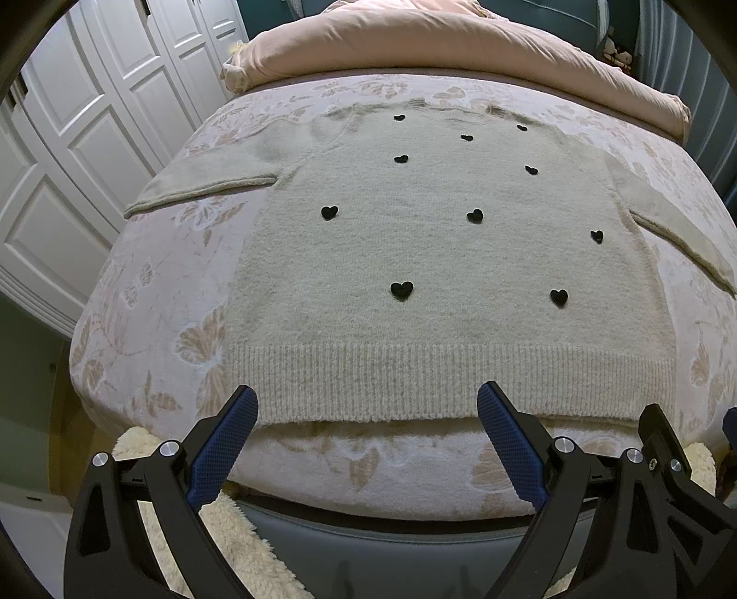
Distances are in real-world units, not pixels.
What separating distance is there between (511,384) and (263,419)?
0.187 metres

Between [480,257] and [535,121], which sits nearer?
[480,257]

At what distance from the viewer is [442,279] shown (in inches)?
9.15

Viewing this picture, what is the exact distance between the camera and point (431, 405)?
0.620 feet

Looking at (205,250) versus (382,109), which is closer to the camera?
(205,250)

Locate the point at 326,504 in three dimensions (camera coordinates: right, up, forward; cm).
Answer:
(-3.4, -15.4, 18.2)

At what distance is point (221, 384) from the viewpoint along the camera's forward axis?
0.726 feet

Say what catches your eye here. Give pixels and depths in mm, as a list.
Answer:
- bed [152, 295]: 279 mm
- cream sweater [441, 257]: 243 mm

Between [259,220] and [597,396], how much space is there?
391mm

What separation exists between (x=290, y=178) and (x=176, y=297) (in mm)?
213

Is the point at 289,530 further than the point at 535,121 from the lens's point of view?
No

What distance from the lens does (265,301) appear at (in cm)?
25.1

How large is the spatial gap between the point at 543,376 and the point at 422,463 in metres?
0.112

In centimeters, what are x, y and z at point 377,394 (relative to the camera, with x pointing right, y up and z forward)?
(0.5, -6.1, 19.6)

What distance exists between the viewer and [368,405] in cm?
19.4

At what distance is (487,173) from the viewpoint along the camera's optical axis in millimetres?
292

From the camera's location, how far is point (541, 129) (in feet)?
1.144

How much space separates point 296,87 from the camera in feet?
1.717
